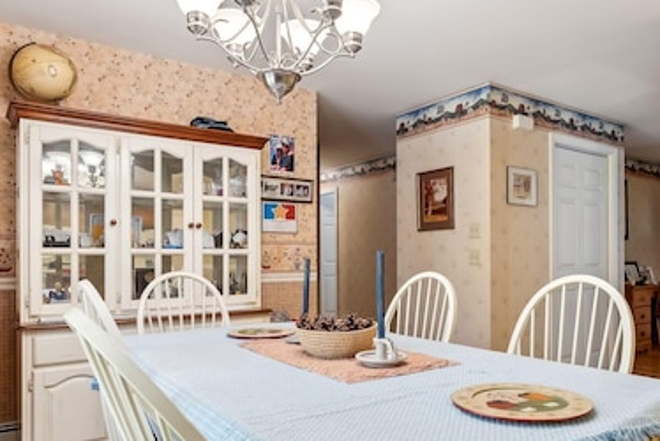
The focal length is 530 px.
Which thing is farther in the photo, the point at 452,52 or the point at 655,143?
the point at 655,143

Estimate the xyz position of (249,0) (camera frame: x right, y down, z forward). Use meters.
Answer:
(-0.21, -0.60, 1.54)

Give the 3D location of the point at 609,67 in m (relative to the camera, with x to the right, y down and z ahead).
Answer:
(1.72, -0.92, 3.23)

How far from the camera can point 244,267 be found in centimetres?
301

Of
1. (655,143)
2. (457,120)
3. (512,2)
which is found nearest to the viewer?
(512,2)

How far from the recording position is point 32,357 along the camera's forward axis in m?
2.36

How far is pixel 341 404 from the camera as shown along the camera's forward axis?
3.29 feet

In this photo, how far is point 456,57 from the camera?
3.11m

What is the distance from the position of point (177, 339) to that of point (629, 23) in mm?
2606

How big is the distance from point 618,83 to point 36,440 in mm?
3902

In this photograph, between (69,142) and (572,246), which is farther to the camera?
(572,246)

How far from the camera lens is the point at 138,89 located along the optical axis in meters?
3.16

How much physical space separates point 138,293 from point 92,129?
2.68 feet

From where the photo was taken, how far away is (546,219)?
3.80 m

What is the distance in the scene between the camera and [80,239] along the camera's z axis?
260 centimetres

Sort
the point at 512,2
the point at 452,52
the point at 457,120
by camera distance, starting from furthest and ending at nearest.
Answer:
the point at 457,120 → the point at 452,52 → the point at 512,2

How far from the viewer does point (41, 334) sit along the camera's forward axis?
2.38 m

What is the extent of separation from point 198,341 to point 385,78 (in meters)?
2.28

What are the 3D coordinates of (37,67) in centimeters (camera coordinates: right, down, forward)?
(-138, -71, 270)

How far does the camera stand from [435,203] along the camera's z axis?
3878 mm

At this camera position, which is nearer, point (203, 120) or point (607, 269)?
point (203, 120)

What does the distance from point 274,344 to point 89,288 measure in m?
0.57

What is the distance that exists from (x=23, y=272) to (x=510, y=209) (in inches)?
113
